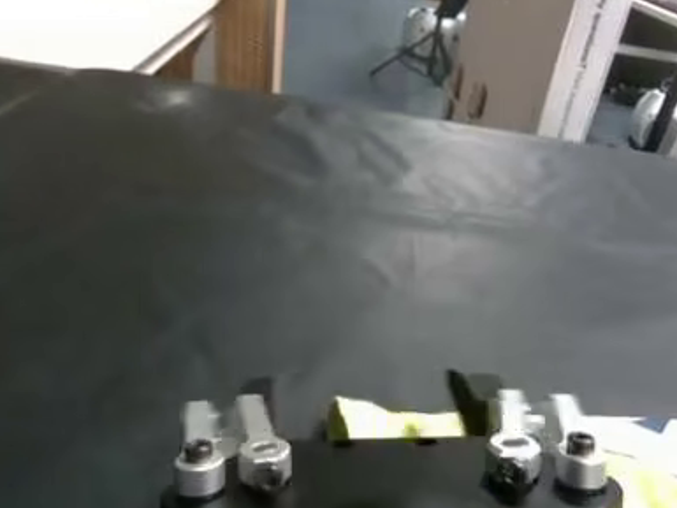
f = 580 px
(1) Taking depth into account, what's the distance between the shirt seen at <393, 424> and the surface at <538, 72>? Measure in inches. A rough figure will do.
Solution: 45in.
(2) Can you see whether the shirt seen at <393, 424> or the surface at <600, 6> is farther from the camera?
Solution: The surface at <600, 6>.
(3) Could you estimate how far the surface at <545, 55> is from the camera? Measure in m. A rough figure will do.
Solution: 1.18m.
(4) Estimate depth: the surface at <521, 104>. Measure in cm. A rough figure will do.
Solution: 130cm.
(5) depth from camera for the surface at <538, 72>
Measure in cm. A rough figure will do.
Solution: 121cm.
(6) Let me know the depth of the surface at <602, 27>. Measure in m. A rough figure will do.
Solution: 1.09m.
